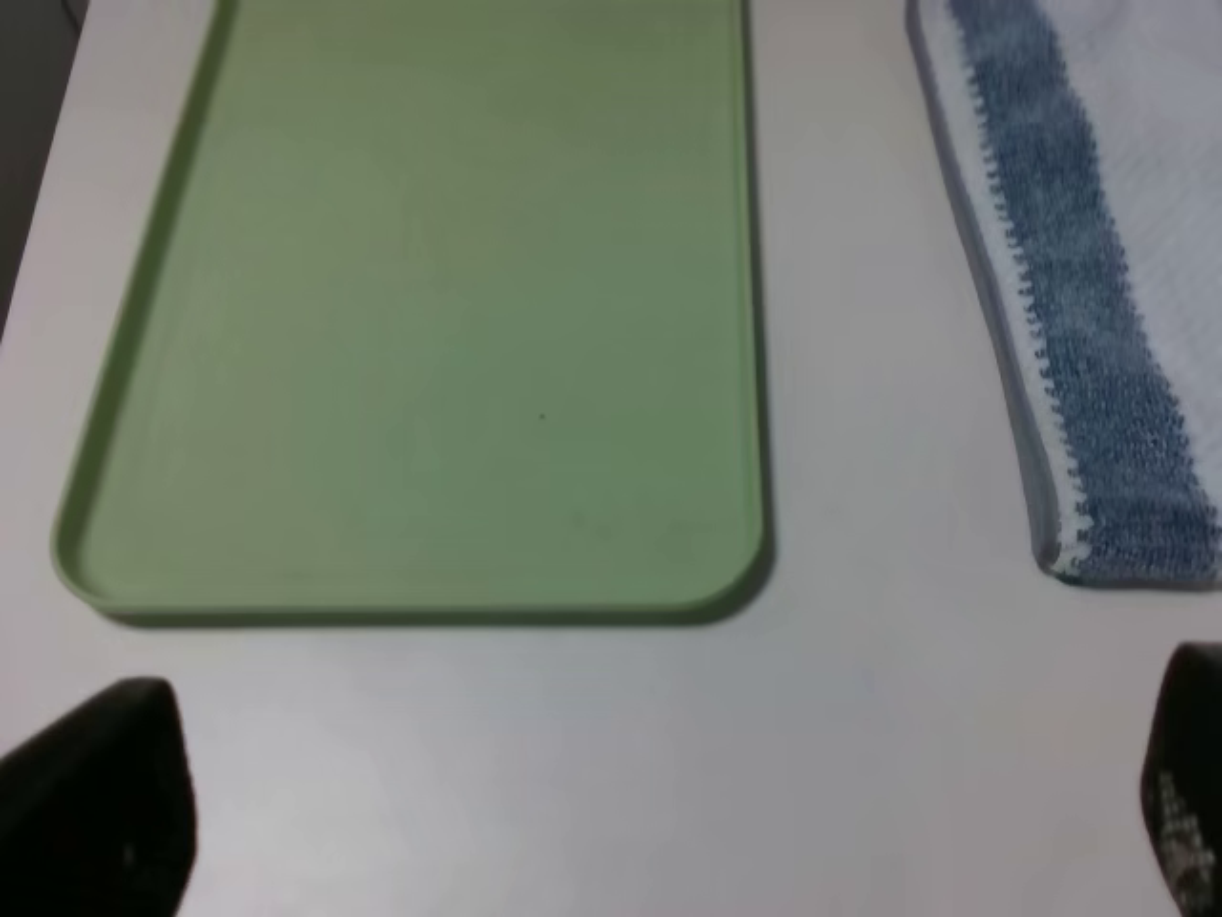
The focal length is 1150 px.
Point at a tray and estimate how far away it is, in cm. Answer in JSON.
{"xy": [419, 306], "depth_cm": 47.9}
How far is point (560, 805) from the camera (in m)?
0.373
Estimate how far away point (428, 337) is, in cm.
47.0
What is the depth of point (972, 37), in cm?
54.7
